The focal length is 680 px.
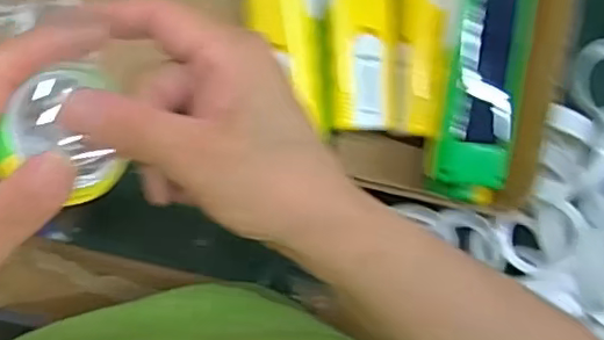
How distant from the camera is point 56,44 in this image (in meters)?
0.237

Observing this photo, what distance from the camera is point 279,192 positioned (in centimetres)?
25.2

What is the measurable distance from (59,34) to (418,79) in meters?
0.257

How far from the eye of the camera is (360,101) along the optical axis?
428 mm

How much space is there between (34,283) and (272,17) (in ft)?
0.714

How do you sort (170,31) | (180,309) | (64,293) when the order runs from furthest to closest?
(64,293), (180,309), (170,31)

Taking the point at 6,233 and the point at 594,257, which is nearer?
the point at 6,233

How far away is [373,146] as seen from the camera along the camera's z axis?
46.3 cm

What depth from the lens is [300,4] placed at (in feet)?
1.386

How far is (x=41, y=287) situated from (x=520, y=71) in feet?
1.018

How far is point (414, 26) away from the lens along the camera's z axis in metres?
0.440

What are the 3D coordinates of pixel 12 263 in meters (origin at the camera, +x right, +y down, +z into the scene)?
(-0.176, 0.057, 0.396)

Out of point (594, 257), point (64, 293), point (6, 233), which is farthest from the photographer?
point (594, 257)

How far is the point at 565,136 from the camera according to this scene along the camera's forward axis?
0.464 metres

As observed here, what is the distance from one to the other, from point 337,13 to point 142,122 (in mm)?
222

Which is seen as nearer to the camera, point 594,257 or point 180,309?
point 180,309

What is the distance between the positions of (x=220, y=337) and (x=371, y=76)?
0.201m

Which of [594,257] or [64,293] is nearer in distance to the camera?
[64,293]

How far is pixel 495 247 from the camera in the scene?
0.470m

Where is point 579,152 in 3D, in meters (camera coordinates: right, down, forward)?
(0.181, -0.011, 0.467)

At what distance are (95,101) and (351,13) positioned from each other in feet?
0.751

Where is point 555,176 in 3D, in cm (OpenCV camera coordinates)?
(16.6, 0.5, 46.6)

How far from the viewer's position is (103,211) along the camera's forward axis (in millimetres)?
436
